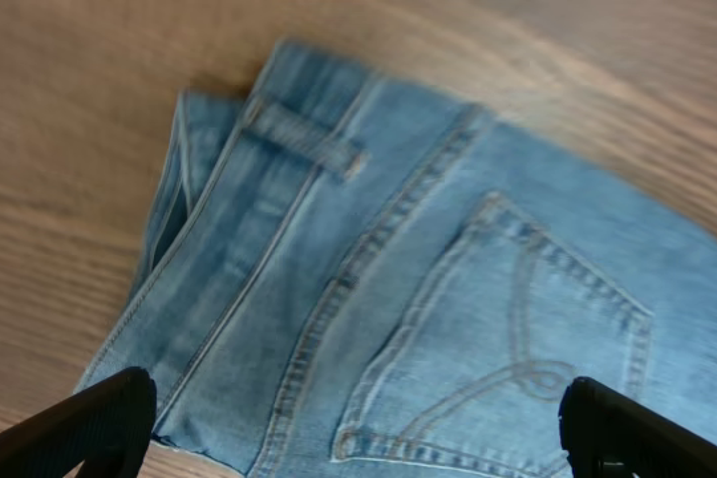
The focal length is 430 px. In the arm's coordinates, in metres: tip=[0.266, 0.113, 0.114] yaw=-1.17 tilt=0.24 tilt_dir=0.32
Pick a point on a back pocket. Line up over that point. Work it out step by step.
Back pocket: at (521, 320)
Going straight down, the gripper lands at: (353, 265)
Gap right in the image ≈ 0.082 m
Gap up in the image ≈ -0.027 m
Image right, in the arm's axes = (cos(yaw), sin(yaw)) = (cos(-1.17), sin(-1.17)) = (0.390, -0.921)
Image up, in the arm's axes = (-sin(yaw), cos(yaw)) = (0.921, 0.390)
Move = gap right × image right + gap up × image up = 0.082 × (0.390, -0.921) + (-0.027) × (0.921, 0.390) = (0.007, -0.086) m
New position = tip + move = (0.266, 0.113) + (0.007, -0.086) = (0.273, 0.027) m
Length of the move = √(0.007² + (-0.086)²) = 0.086 m
Lined up before moving (within 0.02 m)? 0.086 ≥ 0.02, so no
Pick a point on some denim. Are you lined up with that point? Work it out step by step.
Denim: at (405, 267)
Going straight down, the gripper lands at: (353, 265)
Gap right in the image ≈ 0.025 m
Gap up in the image ≈ -0.001 m
Image right, in the arm's axes = (cos(yaw), sin(yaw)) = (cos(-1.17), sin(-1.17)) = (0.390, -0.921)
Image up, in the arm's axes = (-sin(yaw), cos(yaw)) = (0.921, 0.390)
Move = gap right × image right + gap up × image up = 0.025 × (0.390, -0.921) + (-0.001) × (0.921, 0.390) = (0.009, -0.023) m
New position = tip + move = (0.266, 0.113) + (0.009, -0.023) = (0.275, 0.090) m
Length of the move = √(0.009² + (-0.023)²) = 0.025 m
Lined up (within 0.02 m)? 0.025 ≥ 0.02, so no
